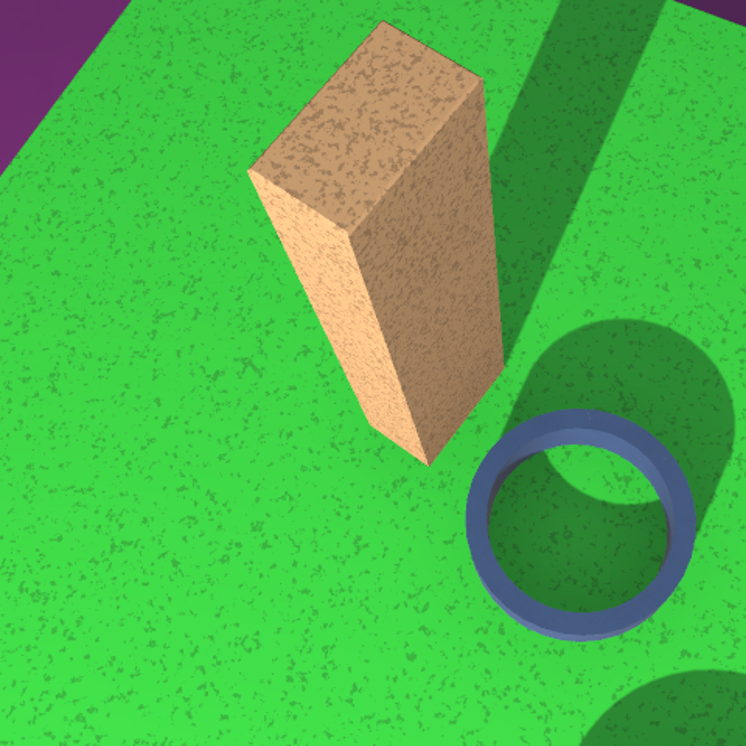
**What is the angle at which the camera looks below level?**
68°

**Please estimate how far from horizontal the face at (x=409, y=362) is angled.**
90°

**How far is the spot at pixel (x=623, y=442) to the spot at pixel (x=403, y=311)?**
6.0 in

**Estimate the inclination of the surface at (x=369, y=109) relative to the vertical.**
90°

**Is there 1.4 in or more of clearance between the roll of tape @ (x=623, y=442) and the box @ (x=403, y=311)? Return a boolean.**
false

